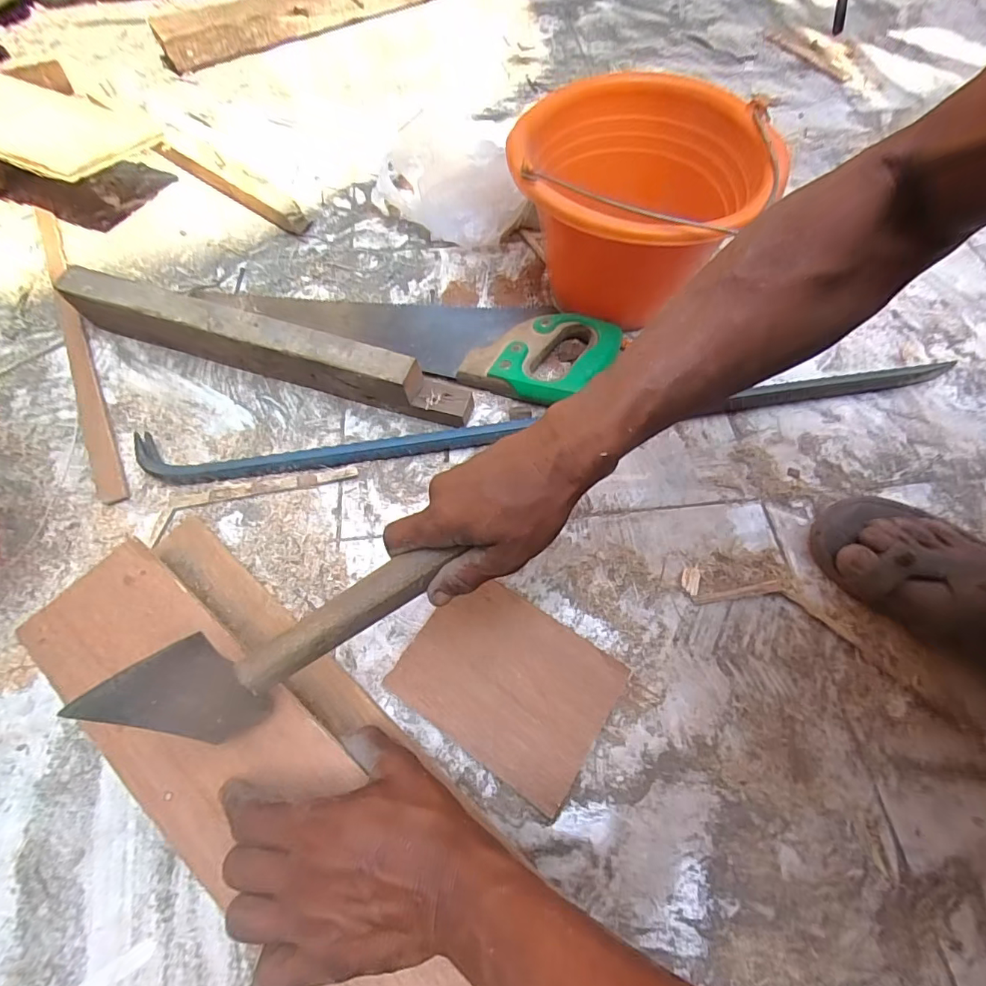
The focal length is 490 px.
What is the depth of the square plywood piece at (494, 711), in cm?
39.0
